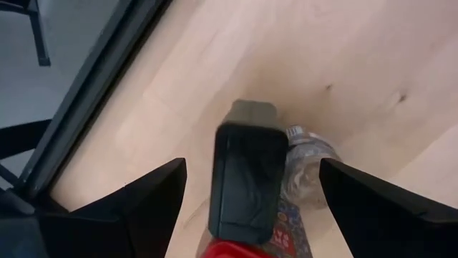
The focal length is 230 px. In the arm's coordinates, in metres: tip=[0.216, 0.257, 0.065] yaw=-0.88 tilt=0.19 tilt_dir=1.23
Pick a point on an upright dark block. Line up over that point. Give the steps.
Upright dark block: at (247, 179)
Spot straight below the gripper: (252, 171)
Offset right in the image ≈ -0.002 m
Offset up in the image ≈ 0.001 m
Image right, in the arm's axes = (cos(yaw), sin(yaw)) = (cos(-0.88), sin(-0.88)) = (0.637, -0.771)
Image up, in the arm's axes = (-sin(yaw), cos(yaw)) = (0.771, 0.637)
Move = offset right · image right + offset up · image up = -0.002 · (0.637, -0.771) + 0.001 · (0.771, 0.637) = (-0.001, 0.002) m
New position = tip + move = (0.216, 0.257) + (-0.001, 0.002) = (0.215, 0.259) m
Length of the move = √((-0.001)² + 0.002²) = 0.002 m
Lined up already (within 0.02 m)? 0.002 < 0.02, so yes
